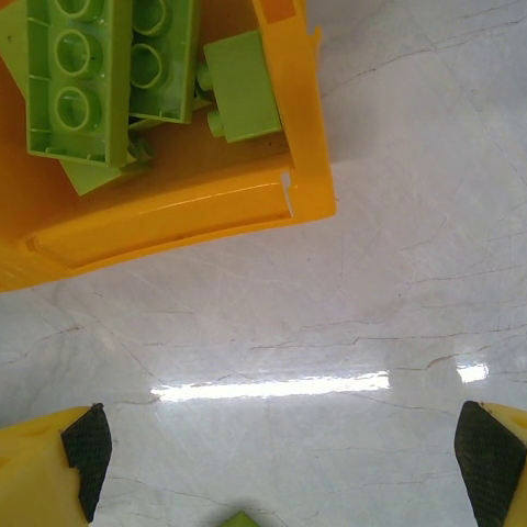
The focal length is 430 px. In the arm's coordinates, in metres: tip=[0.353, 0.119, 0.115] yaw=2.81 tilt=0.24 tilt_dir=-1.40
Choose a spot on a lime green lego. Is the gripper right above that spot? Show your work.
Lime green lego: pixel (78, 38)
Going straight down, the gripper lands at: (307, 286)
Error right in the image ≈ -0.067 m
Error up in the image ≈ 0.093 m
Image right, in the arm's axes = (cos(yaw), sin(yaw)) = (cos(2.81), sin(2.81)) = (-0.946, 0.326)
Image up, in the arm's axes = (-sin(yaw), cos(yaw)) = (-0.326, -0.946)
Move = error right · image right + error up · image up = -0.067 · (-0.946, 0.326) + 0.093 · (-0.326, -0.946) = (0.033, -0.110) m
New position = tip + move = (0.353, 0.119) + (0.033, -0.110) = (0.386, 0.009) m
Distance to move = √(0.033² + (-0.110)²) = 0.115 m
Lined up (within 0.02 m)? 0.115 ≥ 0.02, so no
